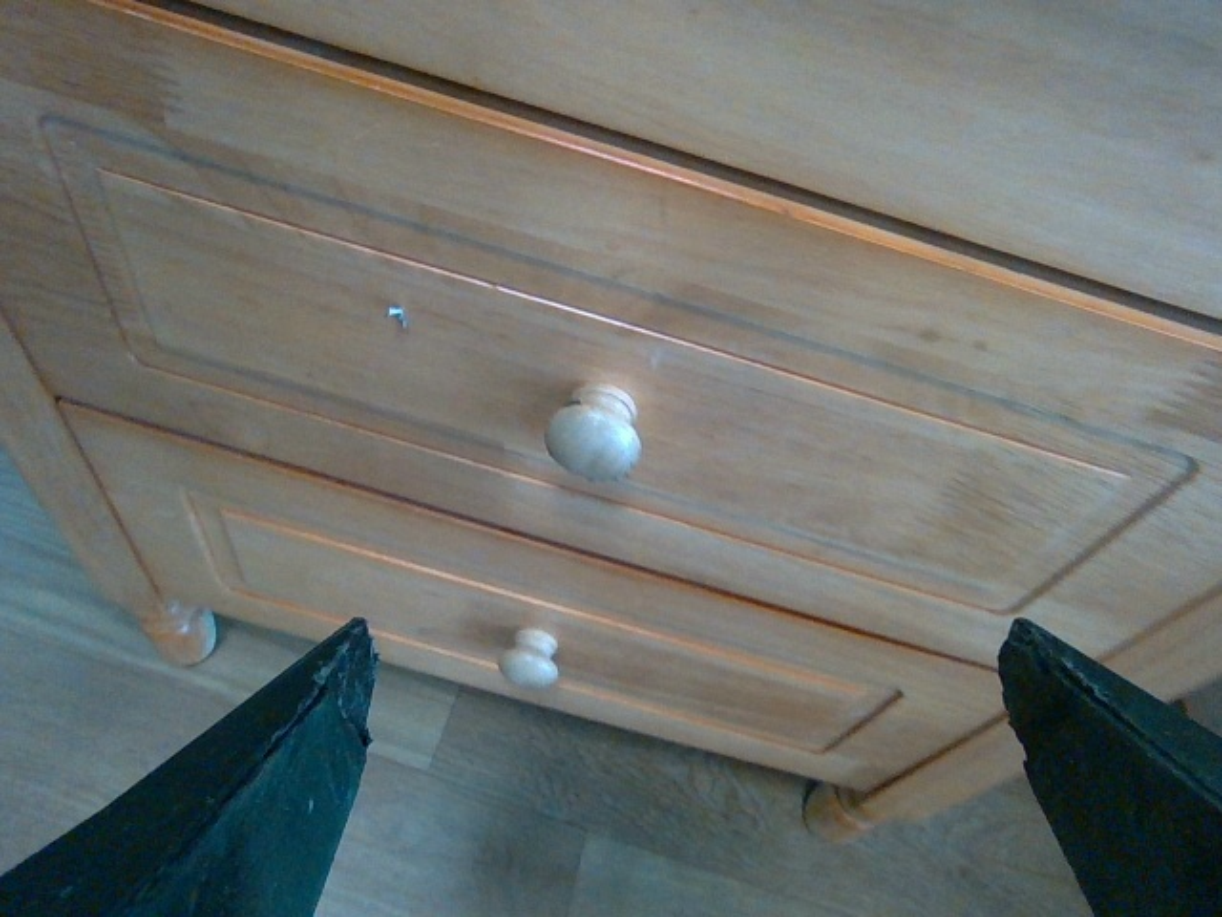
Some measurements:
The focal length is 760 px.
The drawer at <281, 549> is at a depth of 31.1 cm.
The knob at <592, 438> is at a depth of 19.4 cm.
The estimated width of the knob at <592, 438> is 2.4 cm.
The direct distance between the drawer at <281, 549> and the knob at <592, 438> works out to 18.1 cm.
